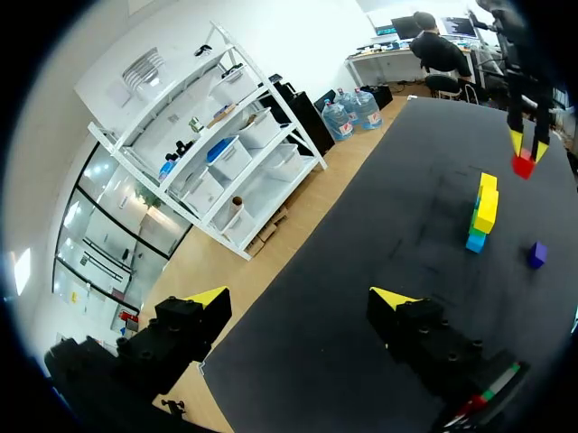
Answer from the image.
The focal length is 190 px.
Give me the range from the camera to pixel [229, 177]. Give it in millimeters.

The depth is 1274 mm.

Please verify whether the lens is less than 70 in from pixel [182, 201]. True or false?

true

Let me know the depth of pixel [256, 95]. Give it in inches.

Close to 44.8 in.

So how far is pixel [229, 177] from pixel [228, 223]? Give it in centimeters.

34.9 cm or so.

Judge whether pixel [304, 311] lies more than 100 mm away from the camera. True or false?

true

